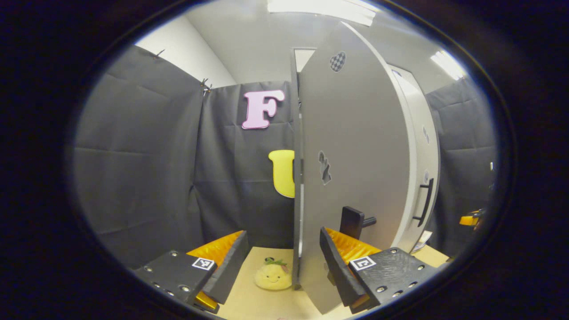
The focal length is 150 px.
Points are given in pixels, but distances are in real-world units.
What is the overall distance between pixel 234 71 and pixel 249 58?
0.481 metres

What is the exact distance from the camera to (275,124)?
3.072 feet

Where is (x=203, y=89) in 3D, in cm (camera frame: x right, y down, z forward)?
(-71.6, -70.9, 92.7)

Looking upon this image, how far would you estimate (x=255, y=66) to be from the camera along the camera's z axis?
1.987m

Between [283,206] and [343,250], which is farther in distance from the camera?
[283,206]

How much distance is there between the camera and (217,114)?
0.918 metres

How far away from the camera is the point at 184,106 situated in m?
0.741

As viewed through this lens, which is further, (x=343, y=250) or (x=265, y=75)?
(x=265, y=75)

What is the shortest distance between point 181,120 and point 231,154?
0.463 meters

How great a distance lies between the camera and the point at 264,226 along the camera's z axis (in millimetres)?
882

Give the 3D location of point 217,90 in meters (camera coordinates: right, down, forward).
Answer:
(-0.569, -0.664, 0.939)

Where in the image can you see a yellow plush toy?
(272, 276)

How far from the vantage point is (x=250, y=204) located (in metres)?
0.879

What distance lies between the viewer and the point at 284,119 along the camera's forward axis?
946 mm

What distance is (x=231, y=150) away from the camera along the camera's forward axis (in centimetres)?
89.7

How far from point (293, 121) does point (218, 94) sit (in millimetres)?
947

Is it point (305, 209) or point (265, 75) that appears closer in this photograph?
point (305, 209)

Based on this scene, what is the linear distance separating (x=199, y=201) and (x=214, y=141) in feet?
1.623
